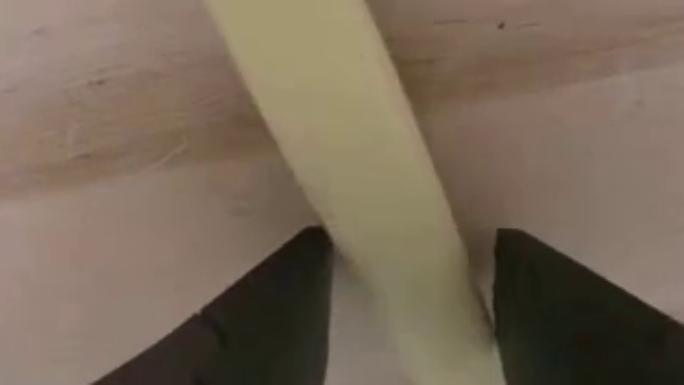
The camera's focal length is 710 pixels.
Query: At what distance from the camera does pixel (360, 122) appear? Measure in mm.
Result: 94mm
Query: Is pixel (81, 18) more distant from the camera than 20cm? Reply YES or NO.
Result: NO
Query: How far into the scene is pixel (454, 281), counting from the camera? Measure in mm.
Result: 103mm
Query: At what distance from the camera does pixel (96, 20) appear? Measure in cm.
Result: 10.0cm
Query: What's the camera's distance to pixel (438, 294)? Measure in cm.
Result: 10.3cm
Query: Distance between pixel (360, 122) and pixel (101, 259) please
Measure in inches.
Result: 1.9in
